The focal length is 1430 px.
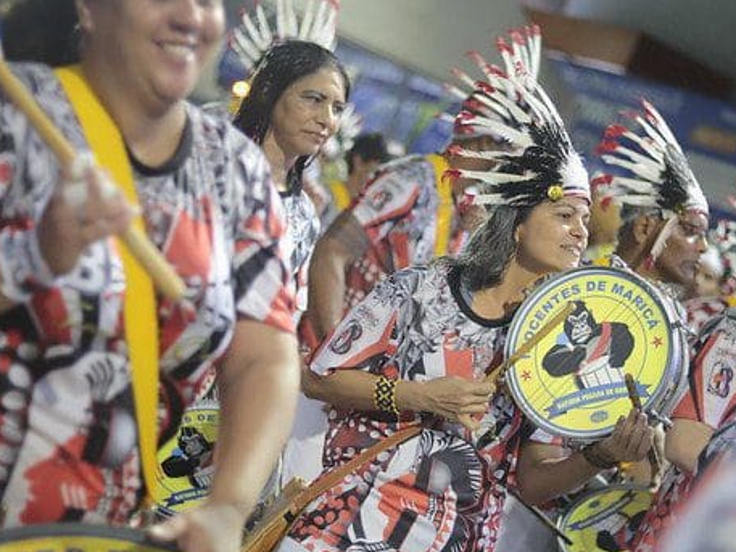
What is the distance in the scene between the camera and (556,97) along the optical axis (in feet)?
46.3

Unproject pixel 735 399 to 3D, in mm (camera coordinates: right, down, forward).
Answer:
(1209, 408, 4647)

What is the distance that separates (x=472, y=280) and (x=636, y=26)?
18856mm

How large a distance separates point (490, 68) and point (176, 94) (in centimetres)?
288

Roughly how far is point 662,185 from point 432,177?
104 cm

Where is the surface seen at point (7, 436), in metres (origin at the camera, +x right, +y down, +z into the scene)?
(-0.55, 0.25, 2.22)

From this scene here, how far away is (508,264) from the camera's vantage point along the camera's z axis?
411cm

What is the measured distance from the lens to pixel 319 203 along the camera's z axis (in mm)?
9204

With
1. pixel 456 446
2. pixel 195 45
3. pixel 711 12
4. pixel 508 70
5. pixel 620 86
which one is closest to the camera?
pixel 195 45

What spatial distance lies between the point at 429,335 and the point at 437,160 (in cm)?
223

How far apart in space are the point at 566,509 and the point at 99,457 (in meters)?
2.64

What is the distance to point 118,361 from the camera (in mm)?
2205

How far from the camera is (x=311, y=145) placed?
16.4 feet

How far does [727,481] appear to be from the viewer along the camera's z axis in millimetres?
1312

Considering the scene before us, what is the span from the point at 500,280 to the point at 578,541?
1049 millimetres

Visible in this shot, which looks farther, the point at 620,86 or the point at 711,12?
the point at 711,12

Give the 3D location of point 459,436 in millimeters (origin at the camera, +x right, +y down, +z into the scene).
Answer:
(249, 436, 3852)

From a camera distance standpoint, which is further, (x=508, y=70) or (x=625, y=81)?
(x=625, y=81)

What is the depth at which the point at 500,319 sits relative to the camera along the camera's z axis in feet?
13.2

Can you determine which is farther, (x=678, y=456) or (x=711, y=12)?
(x=711, y=12)

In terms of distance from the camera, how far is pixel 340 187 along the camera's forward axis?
32.9 ft

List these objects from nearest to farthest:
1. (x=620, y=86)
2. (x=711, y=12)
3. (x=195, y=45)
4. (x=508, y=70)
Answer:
1. (x=195, y=45)
2. (x=508, y=70)
3. (x=620, y=86)
4. (x=711, y=12)

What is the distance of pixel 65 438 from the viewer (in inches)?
87.7
